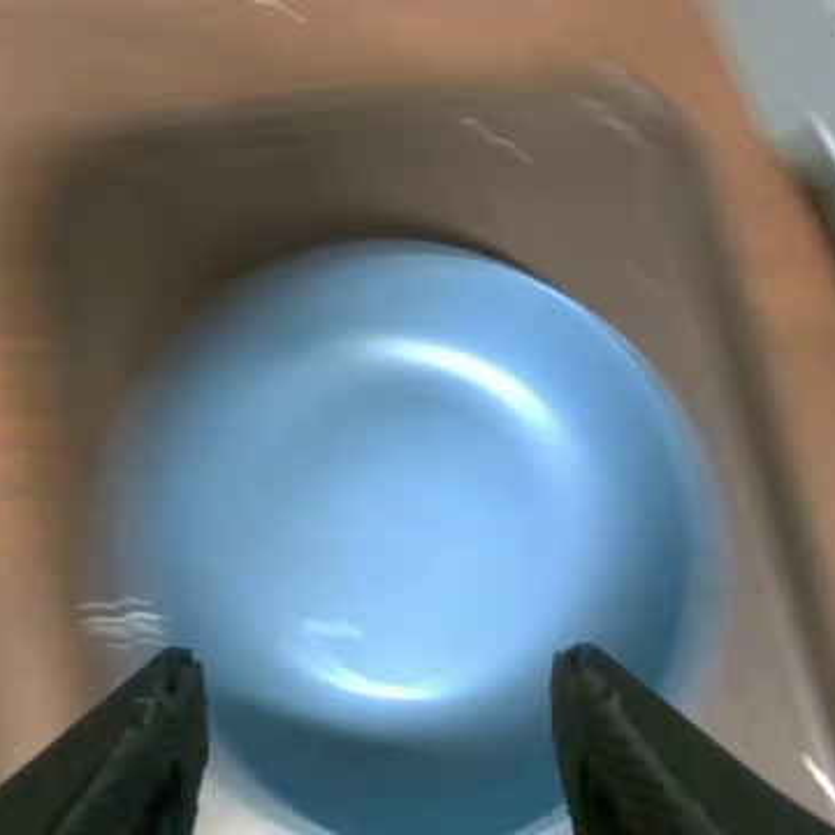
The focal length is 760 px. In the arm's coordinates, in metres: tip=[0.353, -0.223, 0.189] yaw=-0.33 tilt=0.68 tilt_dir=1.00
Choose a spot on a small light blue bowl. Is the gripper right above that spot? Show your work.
Small light blue bowl: at (416, 511)
Spot straight below the gripper: (271, 609)
Offset right in the image ~ 0.056 m
Offset up in the image ~ 0.038 m
Image right, in the arm's axes = (cos(yaw), sin(yaw)) = (cos(-0.33), sin(-0.33)) = (0.946, -0.324)
Image up, in the arm's axes = (-sin(yaw), cos(yaw)) = (0.324, 0.946)
Move = offset right * image right + offset up * image up = 0.056 * (0.946, -0.324) + 0.038 * (0.324, 0.946) = (0.065, 0.018) m
Target = tip + move = (0.353, -0.223) + (0.065, 0.018) = (0.418, -0.205) m
Distance to move = sqrt(0.065**2 + 0.018**2) = 0.067 m
Lined up (within 0.02 m)? 0.067 >= 0.02, so no
